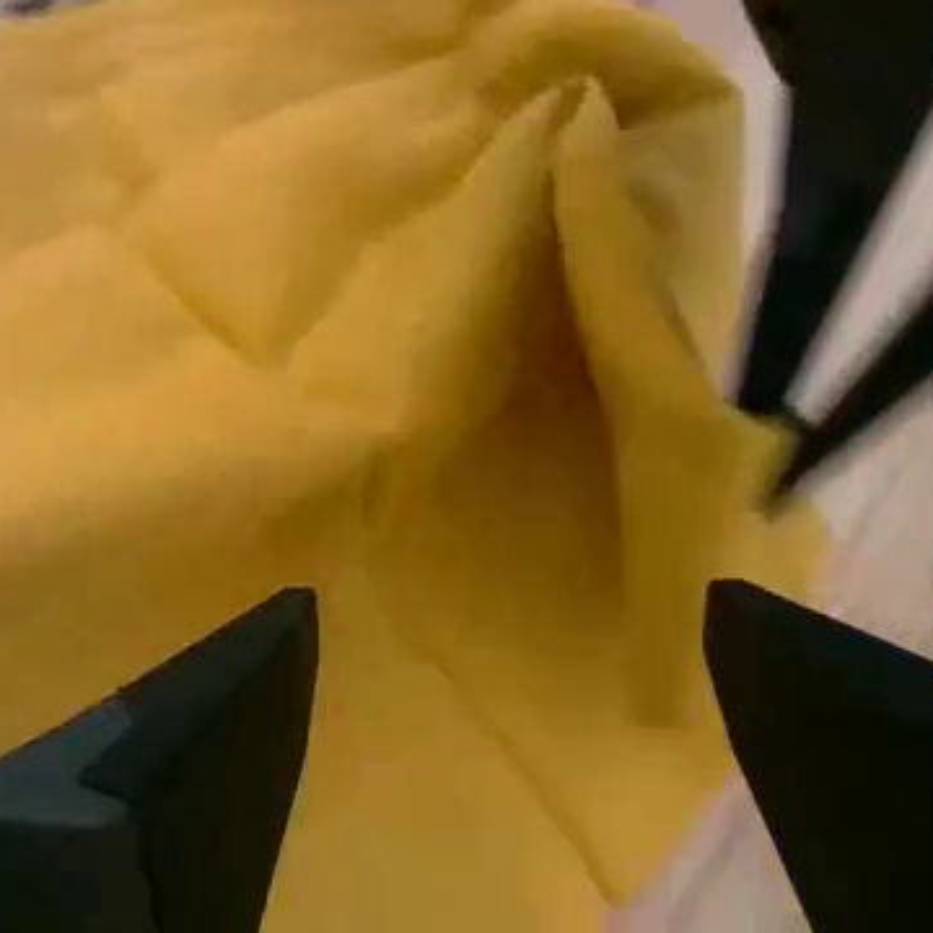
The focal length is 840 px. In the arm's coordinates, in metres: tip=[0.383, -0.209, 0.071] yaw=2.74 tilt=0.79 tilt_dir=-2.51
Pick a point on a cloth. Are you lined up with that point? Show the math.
Cloth: at (123, 390)
Spot straight below the gripper: (333, 664)
Offset right in the image: about -0.045 m
Offset up in the image: about 0.050 m
Image right, in the arm's axes = (cos(yaw), sin(yaw)) = (cos(2.74), sin(2.74)) = (-0.920, 0.391)
Image up, in the arm's axes = (-sin(yaw), cos(yaw)) = (-0.391, -0.920)
Move = offset right * image right + offset up * image up = -0.045 * (-0.920, 0.391) + 0.050 * (-0.391, -0.920) = (0.022, -0.064) m
Target = tip + move = (0.383, -0.209) + (0.022, -0.064) = (0.405, -0.273) m
Length of the move = sqrt(0.022^2 + (-0.064)^2) = 0.068 m
Lined up (within 0.02 m)? 0.068 >= 0.02, so no
